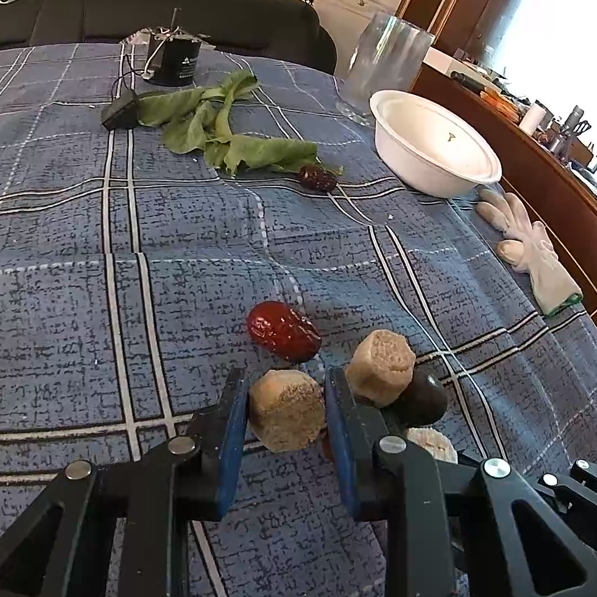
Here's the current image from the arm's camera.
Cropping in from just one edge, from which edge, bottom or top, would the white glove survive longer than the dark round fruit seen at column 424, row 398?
bottom
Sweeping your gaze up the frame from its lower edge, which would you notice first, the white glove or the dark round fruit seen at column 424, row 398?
the dark round fruit
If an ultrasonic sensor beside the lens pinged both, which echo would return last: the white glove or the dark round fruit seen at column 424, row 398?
the white glove
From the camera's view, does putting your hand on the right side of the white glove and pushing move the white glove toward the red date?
yes
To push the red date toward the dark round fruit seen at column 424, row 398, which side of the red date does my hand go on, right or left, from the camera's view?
left
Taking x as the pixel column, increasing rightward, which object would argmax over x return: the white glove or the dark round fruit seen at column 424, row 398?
the white glove
